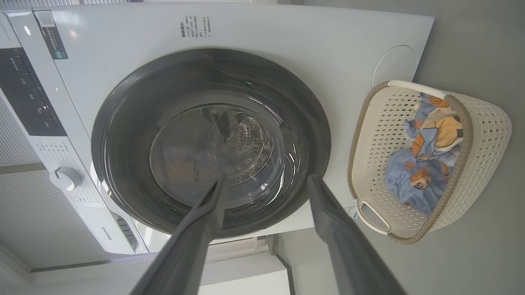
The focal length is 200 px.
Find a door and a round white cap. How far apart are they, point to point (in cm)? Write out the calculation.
Door: pixel (122, 123), depth ≈ 32.9 cm
Round white cap: pixel (393, 66), depth ≈ 40.6 cm
Offset in the image plane ≈ 51.8 cm
Depth offset = 40.6 - 32.9 = 7.7 cm
Total distance = √(offset in the image plane² + depth offset²) = √(51.8² + 7.7²) = 52.4 cm
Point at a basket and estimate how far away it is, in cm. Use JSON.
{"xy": [483, 135], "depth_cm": 25.9}
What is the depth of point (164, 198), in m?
0.46
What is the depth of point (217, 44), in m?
0.33
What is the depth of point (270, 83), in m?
0.34
